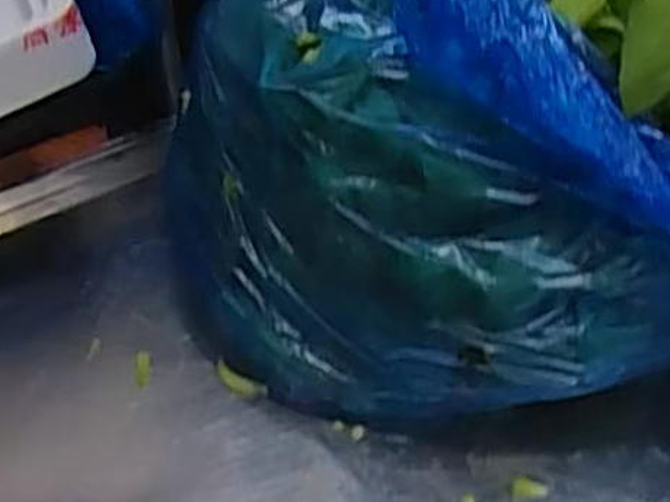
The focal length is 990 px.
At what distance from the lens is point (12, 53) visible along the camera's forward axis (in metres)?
0.610

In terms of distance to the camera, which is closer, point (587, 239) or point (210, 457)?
point (587, 239)

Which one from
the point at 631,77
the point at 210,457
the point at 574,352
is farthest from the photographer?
the point at 210,457

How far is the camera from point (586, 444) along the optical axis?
0.598 metres

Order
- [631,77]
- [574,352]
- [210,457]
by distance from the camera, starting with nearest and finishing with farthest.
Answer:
[631,77] → [574,352] → [210,457]

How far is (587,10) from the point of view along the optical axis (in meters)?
0.509

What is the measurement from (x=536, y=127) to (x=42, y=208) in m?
0.499

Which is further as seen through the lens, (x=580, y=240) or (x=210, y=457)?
(x=210, y=457)

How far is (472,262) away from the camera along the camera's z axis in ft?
1.728

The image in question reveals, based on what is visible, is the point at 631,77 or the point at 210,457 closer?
the point at 631,77

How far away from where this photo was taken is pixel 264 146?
0.576m

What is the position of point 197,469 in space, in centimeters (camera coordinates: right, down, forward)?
(-8.3, 13.2, 62.0)

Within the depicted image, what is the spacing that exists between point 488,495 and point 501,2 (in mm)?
282

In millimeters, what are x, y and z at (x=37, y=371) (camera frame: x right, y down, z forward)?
(-207, 83, 709)

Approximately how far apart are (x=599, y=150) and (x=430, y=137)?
8.5 centimetres

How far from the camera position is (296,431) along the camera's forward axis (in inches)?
24.83

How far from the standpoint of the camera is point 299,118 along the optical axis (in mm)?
549

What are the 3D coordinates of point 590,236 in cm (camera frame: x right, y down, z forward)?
(13.4, -0.8, 51.4)

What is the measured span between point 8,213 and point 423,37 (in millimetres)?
446

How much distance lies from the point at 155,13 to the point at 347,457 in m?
0.488

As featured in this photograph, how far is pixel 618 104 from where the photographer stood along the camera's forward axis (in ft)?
1.595

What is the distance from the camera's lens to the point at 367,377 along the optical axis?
59.0 centimetres

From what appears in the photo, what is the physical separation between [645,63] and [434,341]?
7.44 inches
